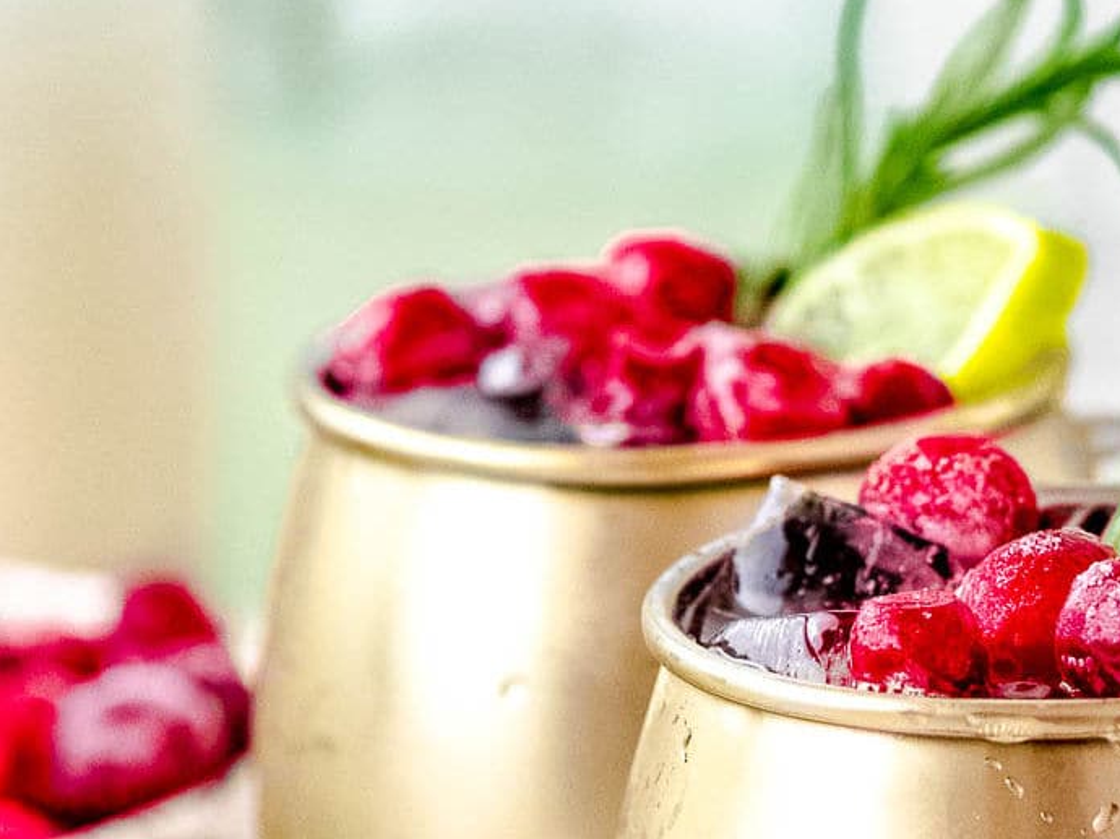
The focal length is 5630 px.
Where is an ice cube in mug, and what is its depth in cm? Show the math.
Location: (825, 555)
Opposite edges: (734, 554), (948, 555)
Apparent size = sqrt((948 - 734)^2 + (555 - 554)^2) = 214 px
True size ≈ 2.0 cm
Distance from the camera = focal length * true size / apparent size = 5630 * 2.0 / 214 = 52.6 cm
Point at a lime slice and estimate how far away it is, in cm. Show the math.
Location: (943, 294)
Opposite edges: (770, 305), (1083, 281)
Apparent size = sqrt((1083 - 770)^2 + (305 - 281)^2) = 314 px
True size ≈ 3.4 cm
Distance from the camera = focal length * true size / apparent size = 5630 * 3.4 / 314 = 61.0 cm
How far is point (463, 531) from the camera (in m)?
0.583
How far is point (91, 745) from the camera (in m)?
0.689
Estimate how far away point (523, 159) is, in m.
0.848
